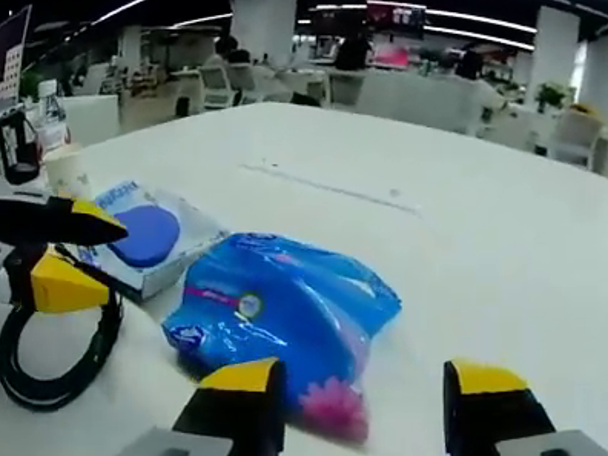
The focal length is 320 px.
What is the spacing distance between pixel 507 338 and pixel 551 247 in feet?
0.64

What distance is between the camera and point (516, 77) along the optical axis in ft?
14.23

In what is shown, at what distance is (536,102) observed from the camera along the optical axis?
260.1 cm

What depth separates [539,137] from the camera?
7.613 feet

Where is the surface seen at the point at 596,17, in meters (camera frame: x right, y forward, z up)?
(4.813, 2.941, 3.703)

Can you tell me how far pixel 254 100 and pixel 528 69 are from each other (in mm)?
4714

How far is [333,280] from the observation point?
174 millimetres

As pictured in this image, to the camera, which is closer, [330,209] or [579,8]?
[330,209]

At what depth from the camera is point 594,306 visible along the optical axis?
0.22m

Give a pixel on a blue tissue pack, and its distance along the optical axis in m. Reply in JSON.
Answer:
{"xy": [283, 306], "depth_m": 0.178}

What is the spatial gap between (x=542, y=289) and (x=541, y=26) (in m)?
6.29

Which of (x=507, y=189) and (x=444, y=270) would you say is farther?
(x=507, y=189)

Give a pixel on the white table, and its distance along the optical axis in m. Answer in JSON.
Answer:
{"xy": [574, 275], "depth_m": 0.263}

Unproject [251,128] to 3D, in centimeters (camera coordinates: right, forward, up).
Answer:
(-13.3, 75.7, 23.8)

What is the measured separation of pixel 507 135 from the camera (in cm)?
242.5

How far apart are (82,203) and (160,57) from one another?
600.5 centimetres

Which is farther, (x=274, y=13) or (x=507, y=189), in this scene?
(x=274, y=13)

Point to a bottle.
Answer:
(52,126)

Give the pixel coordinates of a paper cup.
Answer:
(68,171)

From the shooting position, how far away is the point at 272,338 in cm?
17.2

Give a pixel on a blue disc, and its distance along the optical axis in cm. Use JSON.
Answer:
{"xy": [145, 237], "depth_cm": 29.4}

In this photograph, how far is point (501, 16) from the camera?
3.97m
